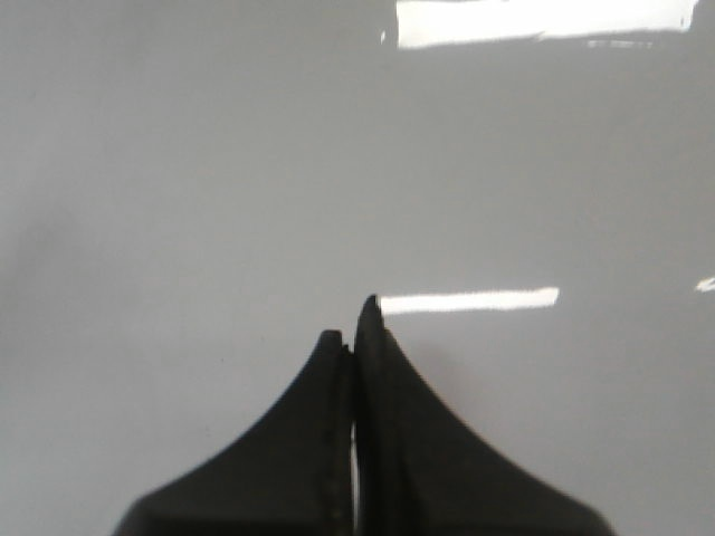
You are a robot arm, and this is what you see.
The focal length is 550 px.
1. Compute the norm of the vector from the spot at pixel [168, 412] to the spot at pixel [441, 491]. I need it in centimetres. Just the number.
37.9
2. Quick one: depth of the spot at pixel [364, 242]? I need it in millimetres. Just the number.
421
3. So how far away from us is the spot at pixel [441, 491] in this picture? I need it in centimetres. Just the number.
6.4
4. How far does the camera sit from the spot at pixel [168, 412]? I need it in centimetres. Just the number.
40.0
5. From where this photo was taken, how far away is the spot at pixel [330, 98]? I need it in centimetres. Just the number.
43.8
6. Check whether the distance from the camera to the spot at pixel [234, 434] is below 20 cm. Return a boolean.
False
